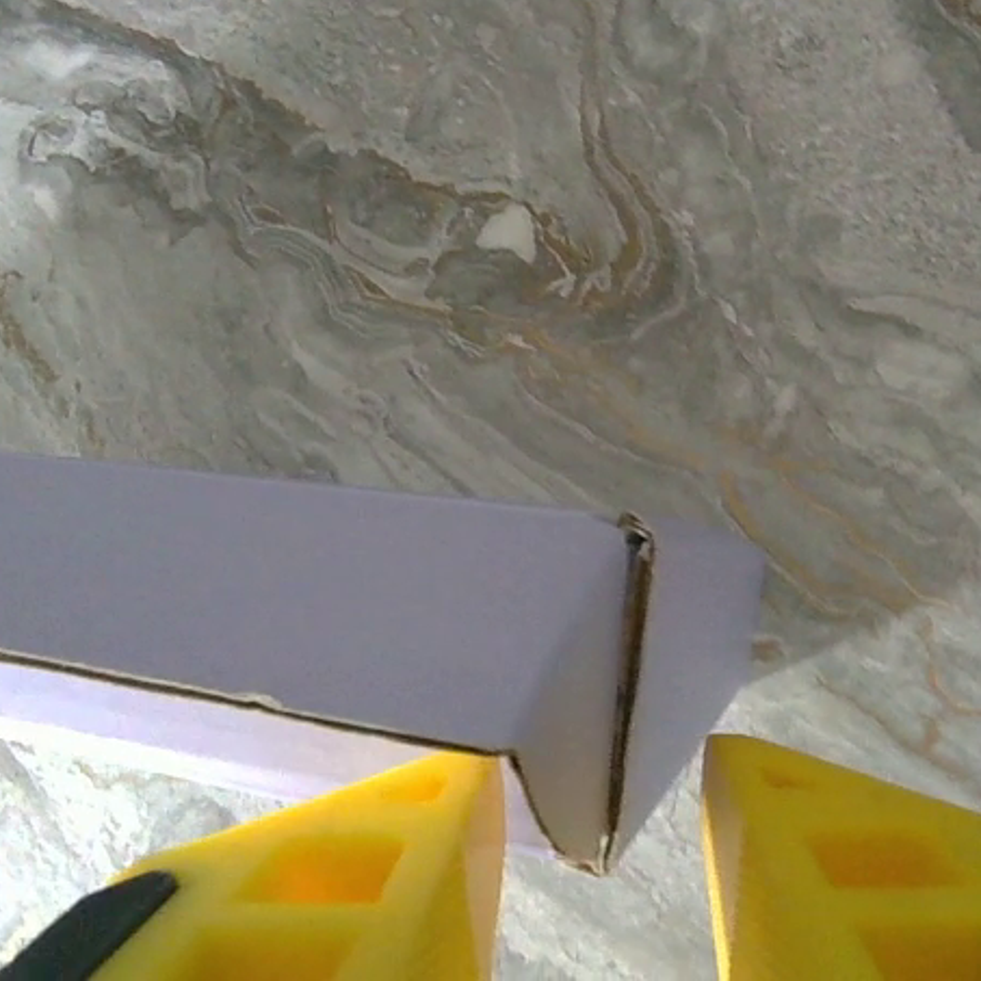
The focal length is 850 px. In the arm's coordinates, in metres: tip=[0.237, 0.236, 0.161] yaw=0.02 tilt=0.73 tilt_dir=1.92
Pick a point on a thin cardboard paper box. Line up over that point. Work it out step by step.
Thin cardboard paper box: at (267, 635)
Where the gripper would land: (751, 714)
Gap right in the image ≈ -0.042 m
Gap up in the image ≈ 0.017 m
Image right, in the arm's axes = (cos(yaw), sin(yaw)) = (cos(0.02), sin(0.02)) = (1.000, 0.020)
Image up, in the arm's axes = (-sin(yaw), cos(yaw)) = (-0.020, 1.000)
Move = gap right × image right + gap up × image up = -0.042 × (1.000, 0.020) + 0.017 × (-0.020, 1.000) = (-0.042, 0.016) m
Goal = tip + move = (0.237, 0.236) + (-0.042, 0.016) = (0.195, 0.252) m
Length of the move = √((-0.042)² + 0.016²) = 0.045 m
Already lined up (within 0.02 m)? 0.045 ≥ 0.02, so no
